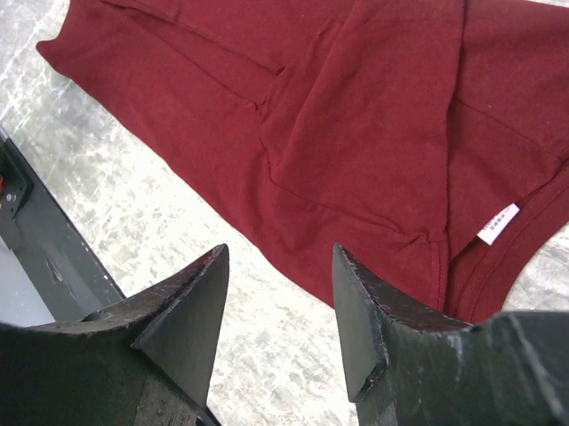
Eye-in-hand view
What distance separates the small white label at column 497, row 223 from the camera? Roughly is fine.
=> 23 cm
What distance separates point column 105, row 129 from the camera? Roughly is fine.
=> 44 cm
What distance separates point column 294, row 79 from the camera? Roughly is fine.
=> 31 cm
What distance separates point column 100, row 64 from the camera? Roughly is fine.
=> 44 cm
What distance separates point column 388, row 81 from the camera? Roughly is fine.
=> 27 cm
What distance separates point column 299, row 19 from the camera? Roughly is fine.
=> 31 cm
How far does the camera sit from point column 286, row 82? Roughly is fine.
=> 31 cm
